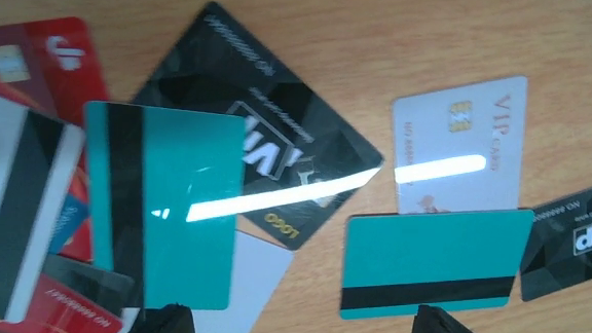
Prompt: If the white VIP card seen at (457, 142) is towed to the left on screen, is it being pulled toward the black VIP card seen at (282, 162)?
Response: yes

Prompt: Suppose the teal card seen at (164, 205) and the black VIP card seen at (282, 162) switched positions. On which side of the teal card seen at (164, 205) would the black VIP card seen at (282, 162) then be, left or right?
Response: left

